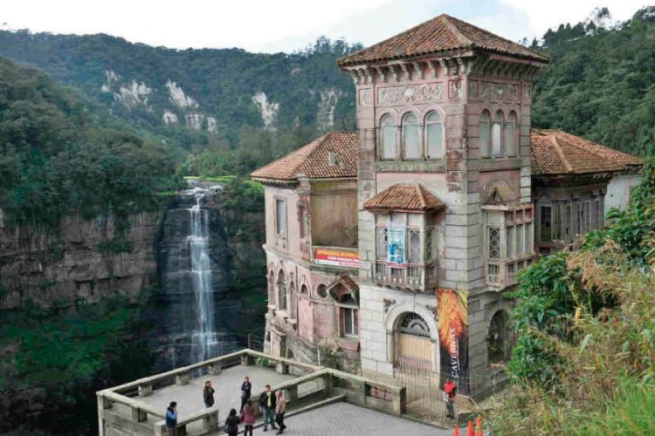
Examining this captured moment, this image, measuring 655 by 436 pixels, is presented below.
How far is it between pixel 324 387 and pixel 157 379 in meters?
5.61

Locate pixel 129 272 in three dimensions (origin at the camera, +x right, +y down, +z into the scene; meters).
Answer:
(-18.32, 5.06, 66.62)

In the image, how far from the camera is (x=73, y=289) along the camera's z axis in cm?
6378

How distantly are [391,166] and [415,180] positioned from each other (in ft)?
3.51

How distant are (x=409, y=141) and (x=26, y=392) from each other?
3722 centimetres

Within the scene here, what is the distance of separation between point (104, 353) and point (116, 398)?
123ft

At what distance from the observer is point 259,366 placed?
2672 centimetres

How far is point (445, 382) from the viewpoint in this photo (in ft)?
80.1

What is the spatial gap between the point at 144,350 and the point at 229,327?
7.76 metres

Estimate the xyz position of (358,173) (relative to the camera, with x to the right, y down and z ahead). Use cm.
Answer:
(114, -162, 2639)

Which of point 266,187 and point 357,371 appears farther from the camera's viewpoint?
point 266,187

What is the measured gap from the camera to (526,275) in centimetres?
1516

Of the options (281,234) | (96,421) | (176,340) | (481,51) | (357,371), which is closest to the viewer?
(481,51)

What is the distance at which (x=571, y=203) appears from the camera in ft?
94.0

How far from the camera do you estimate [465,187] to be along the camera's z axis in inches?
931

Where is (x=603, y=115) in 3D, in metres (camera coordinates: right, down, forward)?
(22.67, -8.44, 59.19)

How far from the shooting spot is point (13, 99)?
6575 centimetres

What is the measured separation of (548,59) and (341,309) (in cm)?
1262

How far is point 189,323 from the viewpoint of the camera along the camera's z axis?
62.7m

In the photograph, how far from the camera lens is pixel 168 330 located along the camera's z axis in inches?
2411

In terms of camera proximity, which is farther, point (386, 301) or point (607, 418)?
point (386, 301)

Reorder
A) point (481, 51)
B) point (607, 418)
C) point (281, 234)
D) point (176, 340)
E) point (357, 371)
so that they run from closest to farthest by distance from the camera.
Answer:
point (607, 418) < point (481, 51) < point (357, 371) < point (281, 234) < point (176, 340)
